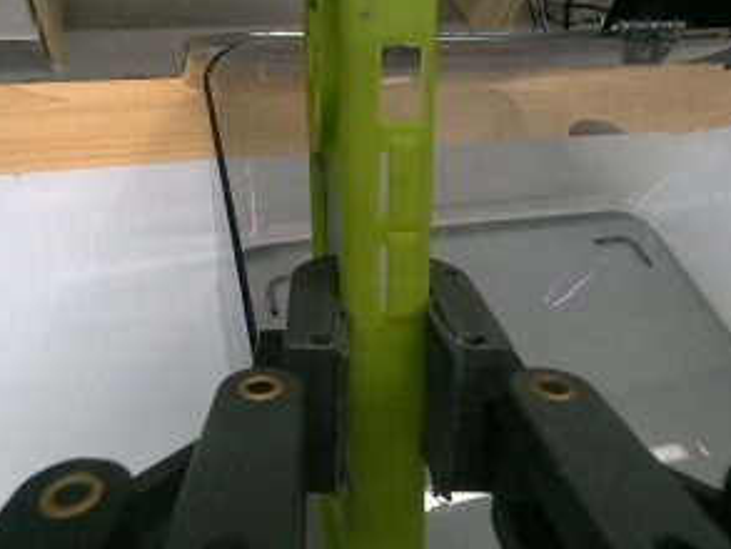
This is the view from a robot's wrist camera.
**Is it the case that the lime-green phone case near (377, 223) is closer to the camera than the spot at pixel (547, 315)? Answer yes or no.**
yes

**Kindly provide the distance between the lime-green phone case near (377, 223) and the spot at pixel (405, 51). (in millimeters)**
26 millimeters

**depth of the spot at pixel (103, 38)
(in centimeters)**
133.0 centimeters

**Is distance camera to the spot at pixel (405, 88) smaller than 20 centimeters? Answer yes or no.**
yes

